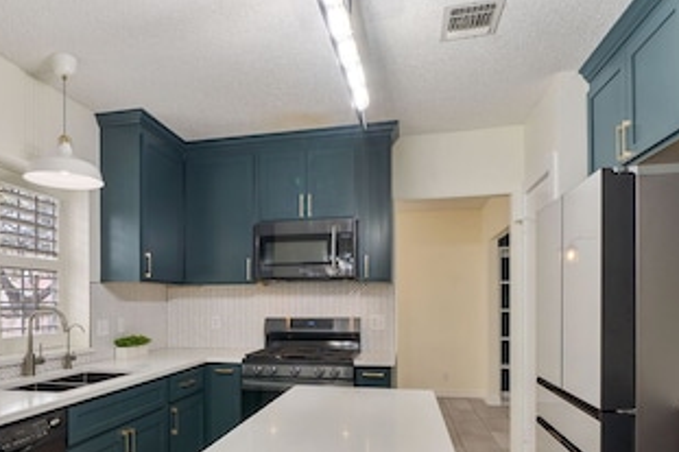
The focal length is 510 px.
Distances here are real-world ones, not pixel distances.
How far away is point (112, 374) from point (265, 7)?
6.80 feet

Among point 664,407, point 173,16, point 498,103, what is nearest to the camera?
point 664,407

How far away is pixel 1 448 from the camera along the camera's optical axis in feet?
5.12

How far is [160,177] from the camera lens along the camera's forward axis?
377cm

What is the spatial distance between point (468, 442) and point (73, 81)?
13.9ft

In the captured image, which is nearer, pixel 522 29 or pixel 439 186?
pixel 522 29

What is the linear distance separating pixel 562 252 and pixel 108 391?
7.30 feet

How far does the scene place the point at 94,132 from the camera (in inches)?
138

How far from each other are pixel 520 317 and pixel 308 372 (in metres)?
1.57

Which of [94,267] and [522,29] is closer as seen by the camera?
[522,29]

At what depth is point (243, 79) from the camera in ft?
10.2

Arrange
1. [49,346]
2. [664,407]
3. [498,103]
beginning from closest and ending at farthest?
[664,407] < [49,346] < [498,103]

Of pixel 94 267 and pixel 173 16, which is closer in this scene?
pixel 173 16

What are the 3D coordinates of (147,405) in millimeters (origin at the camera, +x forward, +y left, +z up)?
(2630, 1080, -1001)

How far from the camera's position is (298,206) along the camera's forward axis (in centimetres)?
397

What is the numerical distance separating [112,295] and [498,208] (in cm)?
451

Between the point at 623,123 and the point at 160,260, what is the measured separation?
2.90m

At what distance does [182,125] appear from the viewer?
12.6 ft

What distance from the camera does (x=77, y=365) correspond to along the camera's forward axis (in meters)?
2.94

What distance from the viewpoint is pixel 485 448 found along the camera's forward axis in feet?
14.3

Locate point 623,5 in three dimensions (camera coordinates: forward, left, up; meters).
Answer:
(2.64, -1.23, 0.94)

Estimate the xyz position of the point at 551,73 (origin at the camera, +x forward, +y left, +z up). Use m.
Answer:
(3.31, -1.18, 0.83)

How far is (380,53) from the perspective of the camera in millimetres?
2906
